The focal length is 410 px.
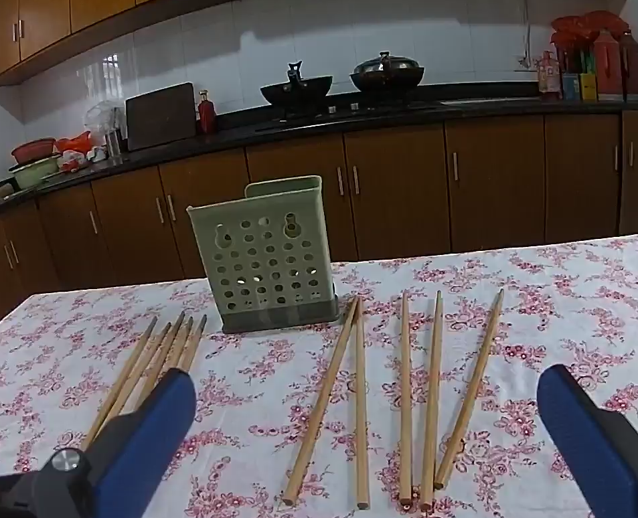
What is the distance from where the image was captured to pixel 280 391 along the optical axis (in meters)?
0.325

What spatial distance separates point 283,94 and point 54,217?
3.957 ft

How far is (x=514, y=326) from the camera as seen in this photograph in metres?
0.353

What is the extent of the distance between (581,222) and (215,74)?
73.22 inches

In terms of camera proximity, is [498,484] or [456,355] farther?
[456,355]

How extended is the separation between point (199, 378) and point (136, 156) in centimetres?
165.4

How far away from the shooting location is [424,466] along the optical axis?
0.754 feet

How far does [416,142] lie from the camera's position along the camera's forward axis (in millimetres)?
1420

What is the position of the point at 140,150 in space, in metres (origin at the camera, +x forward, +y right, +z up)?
(1.987, -0.955, 0.567)

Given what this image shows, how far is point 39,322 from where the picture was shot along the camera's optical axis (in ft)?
1.683

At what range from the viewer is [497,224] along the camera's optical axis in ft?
4.942

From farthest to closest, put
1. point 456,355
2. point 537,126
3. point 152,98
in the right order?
point 152,98
point 537,126
point 456,355

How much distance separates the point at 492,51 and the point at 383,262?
5.751 ft

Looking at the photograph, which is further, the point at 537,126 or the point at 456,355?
the point at 537,126

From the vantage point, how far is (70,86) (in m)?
1.976

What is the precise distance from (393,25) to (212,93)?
0.960 metres

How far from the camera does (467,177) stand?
1.448 meters

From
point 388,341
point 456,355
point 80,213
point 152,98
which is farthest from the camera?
point 152,98

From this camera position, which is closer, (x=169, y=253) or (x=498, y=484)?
(x=498, y=484)

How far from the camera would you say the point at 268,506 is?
0.721 feet

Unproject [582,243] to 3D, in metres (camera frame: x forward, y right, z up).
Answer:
(0.494, 0.368, 0.021)

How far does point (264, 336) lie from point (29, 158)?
221.2cm

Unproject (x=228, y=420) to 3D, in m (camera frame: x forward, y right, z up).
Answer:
(0.300, -0.073, -0.125)
